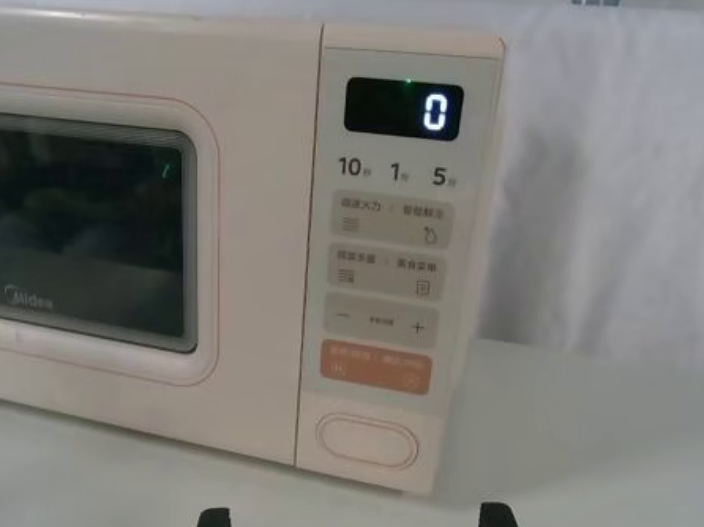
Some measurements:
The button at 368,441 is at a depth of 343 millimetres.
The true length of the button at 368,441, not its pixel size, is 57 millimetres.
